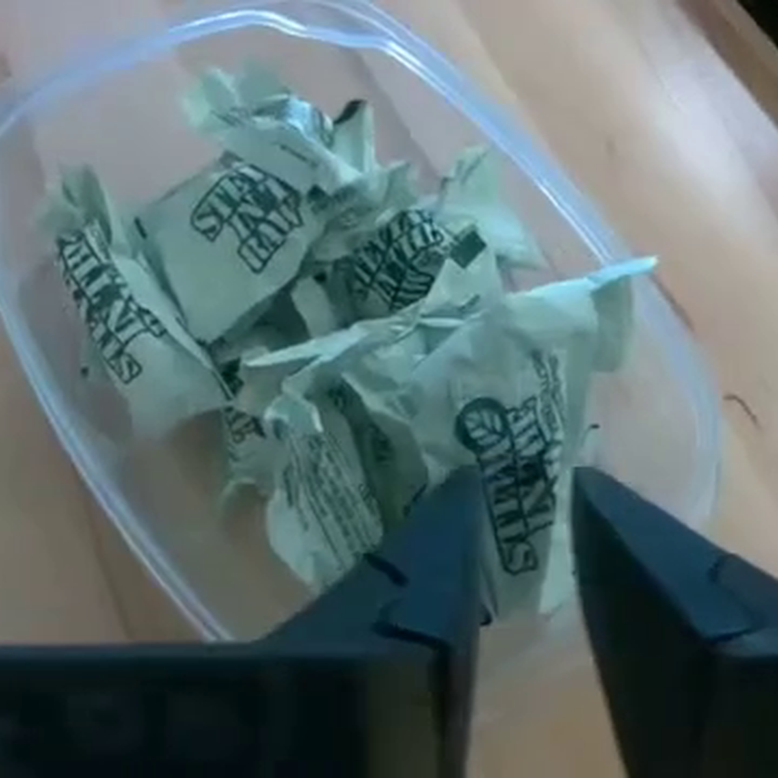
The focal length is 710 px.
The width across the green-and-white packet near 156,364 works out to 0.014 m.
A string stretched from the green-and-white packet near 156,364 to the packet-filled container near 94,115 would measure 0.107 m.
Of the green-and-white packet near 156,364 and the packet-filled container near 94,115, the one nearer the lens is the green-and-white packet.
